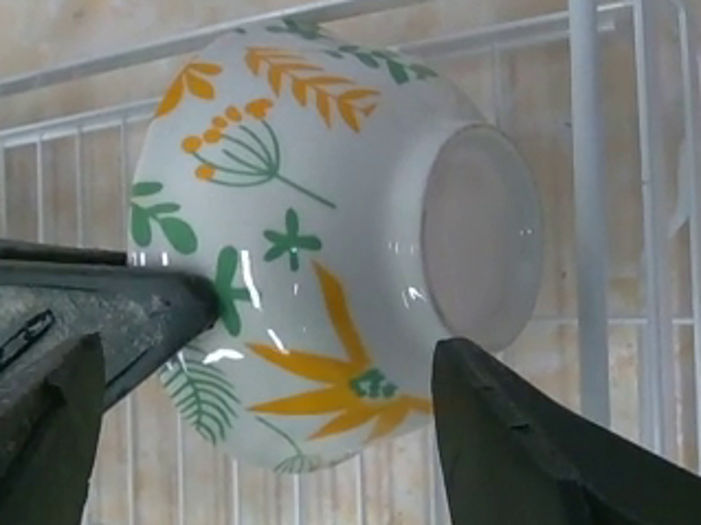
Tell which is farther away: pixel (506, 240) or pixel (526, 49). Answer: pixel (526, 49)
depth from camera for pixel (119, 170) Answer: approx. 0.41 metres
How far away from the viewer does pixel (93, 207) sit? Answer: approx. 0.42 metres
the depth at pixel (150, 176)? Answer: approx. 0.19 metres
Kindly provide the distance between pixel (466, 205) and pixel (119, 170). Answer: approx. 0.26 metres
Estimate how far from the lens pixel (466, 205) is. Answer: approx. 0.19 metres
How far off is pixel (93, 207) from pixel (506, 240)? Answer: approx. 0.27 metres
